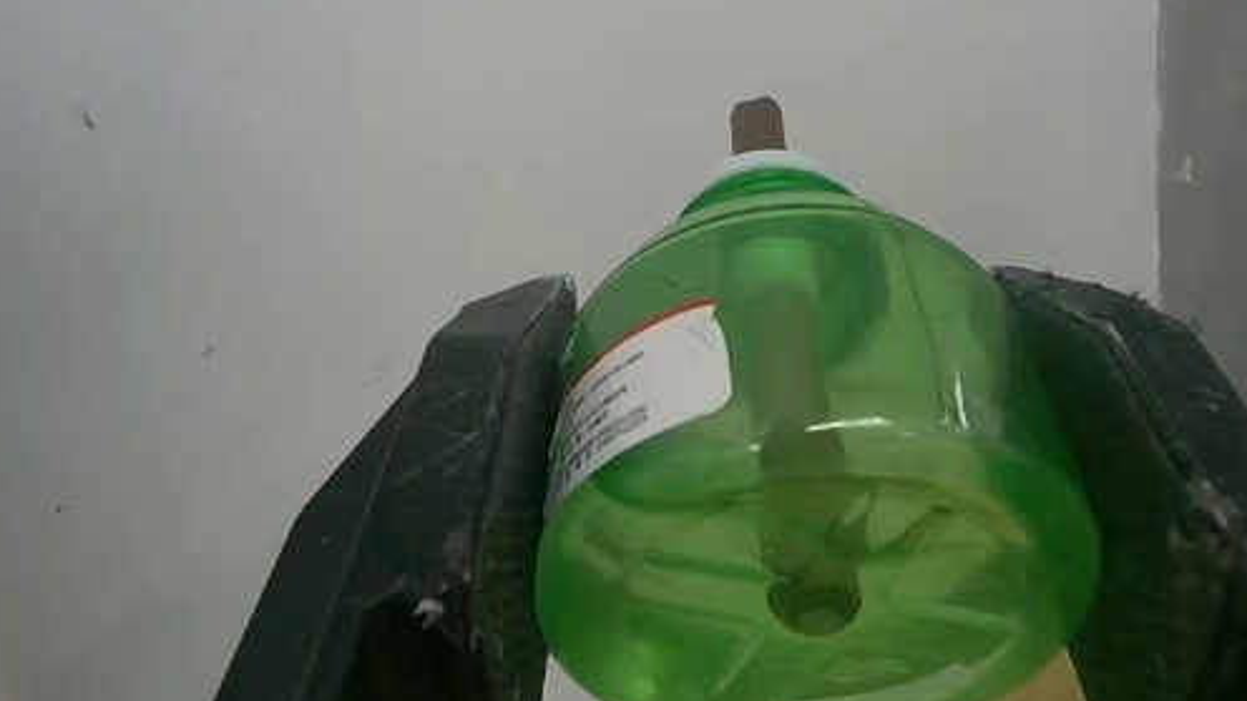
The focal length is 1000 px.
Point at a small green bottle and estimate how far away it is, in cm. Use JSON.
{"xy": [818, 538], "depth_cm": 7.0}
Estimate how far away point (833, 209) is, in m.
0.085
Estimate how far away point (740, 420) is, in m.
0.068
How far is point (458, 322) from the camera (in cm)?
8.3
